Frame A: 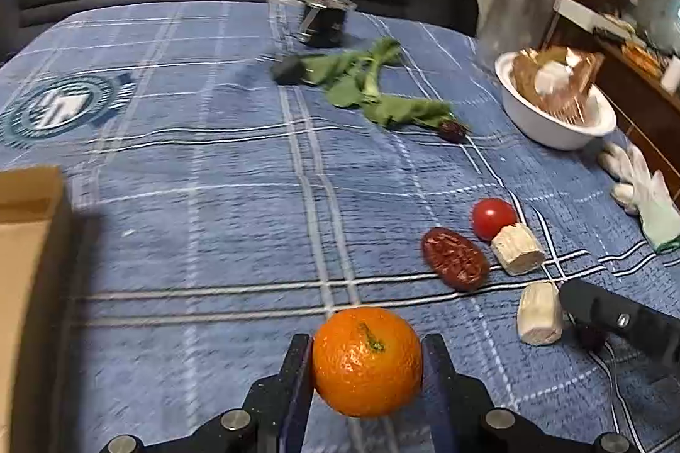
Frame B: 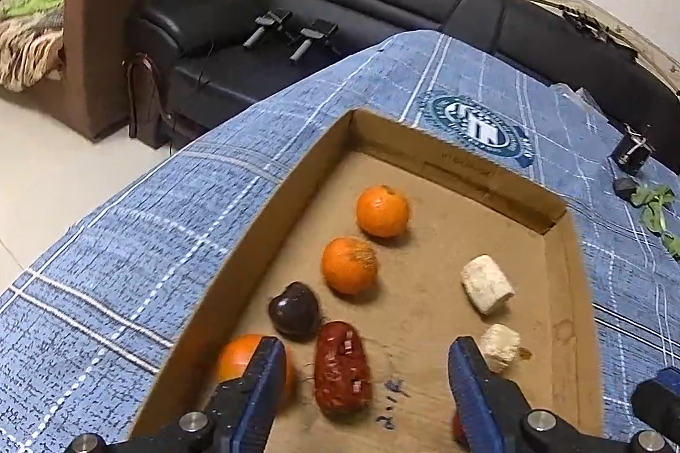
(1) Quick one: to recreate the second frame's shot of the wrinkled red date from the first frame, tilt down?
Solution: No
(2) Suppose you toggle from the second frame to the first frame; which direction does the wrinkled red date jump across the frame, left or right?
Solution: Right
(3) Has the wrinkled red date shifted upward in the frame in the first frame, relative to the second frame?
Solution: Yes
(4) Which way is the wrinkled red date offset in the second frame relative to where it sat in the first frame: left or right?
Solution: Left
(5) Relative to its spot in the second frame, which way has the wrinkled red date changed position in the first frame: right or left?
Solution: Right
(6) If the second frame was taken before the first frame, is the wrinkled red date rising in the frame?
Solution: Yes
